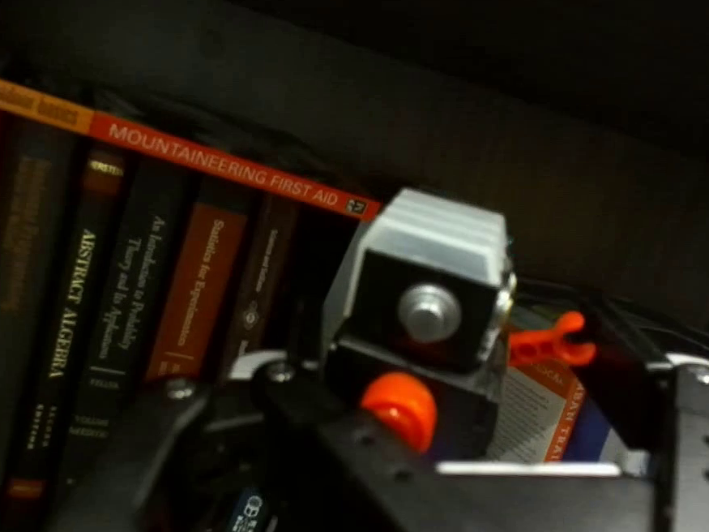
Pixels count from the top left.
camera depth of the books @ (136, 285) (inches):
12.7
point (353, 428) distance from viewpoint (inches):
3.7
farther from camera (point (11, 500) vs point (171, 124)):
point (11, 500)
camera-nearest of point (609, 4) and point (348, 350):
point (348, 350)
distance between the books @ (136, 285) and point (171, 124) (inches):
3.9
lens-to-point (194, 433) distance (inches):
3.9
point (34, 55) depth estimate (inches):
17.3
